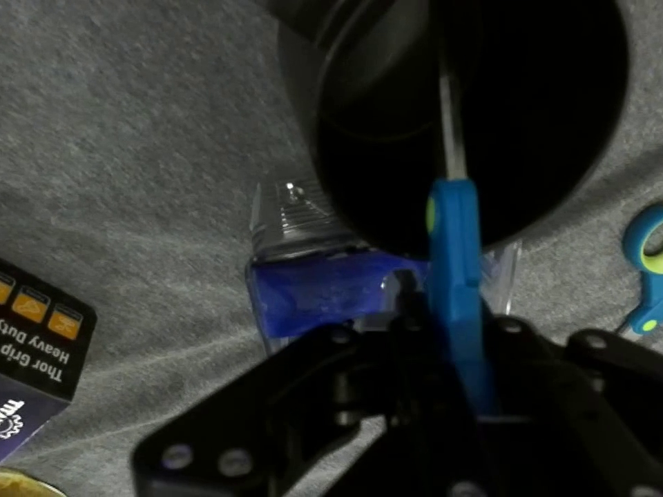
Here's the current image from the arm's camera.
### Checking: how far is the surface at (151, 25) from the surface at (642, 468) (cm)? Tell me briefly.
Around 20.5 cm.

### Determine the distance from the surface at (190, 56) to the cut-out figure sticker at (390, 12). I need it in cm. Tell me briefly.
I can't spot any cut-out figure sticker.

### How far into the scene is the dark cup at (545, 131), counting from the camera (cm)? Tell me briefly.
About 15.8 cm.

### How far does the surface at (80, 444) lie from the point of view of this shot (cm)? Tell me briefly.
31.8 cm or so.

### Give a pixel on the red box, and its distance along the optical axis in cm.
No red box in view, so I can't say.

